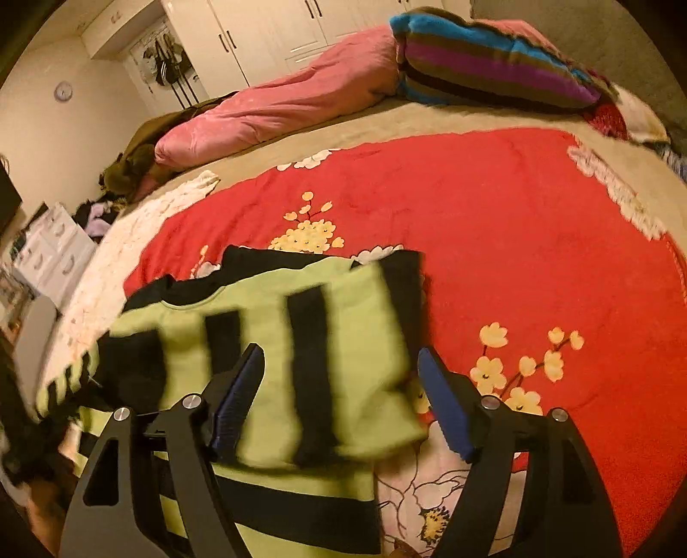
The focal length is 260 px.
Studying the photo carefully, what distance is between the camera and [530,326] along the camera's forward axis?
0.163m

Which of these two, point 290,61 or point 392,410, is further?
point 290,61

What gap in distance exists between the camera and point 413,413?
0.502 feet

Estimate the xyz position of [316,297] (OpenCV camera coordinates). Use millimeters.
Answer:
(-21, 12, 223)

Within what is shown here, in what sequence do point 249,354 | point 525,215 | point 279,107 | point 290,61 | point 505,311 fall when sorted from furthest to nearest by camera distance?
point 290,61 → point 279,107 → point 525,215 → point 505,311 → point 249,354

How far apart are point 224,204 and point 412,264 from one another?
345 millimetres

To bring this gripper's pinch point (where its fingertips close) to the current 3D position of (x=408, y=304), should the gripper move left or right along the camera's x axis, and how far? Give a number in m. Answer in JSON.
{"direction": "right", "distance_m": 0.049}

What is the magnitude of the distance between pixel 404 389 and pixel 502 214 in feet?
0.679

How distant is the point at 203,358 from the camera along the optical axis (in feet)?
0.730

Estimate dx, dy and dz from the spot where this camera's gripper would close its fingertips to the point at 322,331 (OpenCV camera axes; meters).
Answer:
(-0.016, 0.002, 0.073)

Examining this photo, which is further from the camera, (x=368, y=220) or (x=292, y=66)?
(x=292, y=66)

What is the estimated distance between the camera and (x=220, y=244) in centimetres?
34.5

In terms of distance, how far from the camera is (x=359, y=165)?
359 mm

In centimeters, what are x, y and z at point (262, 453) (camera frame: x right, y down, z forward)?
(-5.5, 12.0, 15.0)

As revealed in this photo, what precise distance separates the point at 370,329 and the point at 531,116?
603mm

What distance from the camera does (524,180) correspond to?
0.832 ft

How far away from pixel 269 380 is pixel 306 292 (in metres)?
0.082

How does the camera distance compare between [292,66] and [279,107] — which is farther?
[292,66]

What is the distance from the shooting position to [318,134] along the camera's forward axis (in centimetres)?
55.4

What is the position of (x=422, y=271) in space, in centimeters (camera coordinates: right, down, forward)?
(7.3, -1.0, 22.8)

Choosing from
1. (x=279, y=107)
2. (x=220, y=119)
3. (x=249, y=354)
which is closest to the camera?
(x=249, y=354)

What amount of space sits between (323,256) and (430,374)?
0.183 m

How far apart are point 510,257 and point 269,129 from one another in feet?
2.120

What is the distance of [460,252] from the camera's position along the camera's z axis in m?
0.226

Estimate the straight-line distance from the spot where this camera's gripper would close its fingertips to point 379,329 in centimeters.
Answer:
6.0

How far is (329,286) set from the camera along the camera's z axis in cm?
22.3

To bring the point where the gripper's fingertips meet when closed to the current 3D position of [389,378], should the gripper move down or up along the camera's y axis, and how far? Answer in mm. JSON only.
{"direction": "down", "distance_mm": 25}
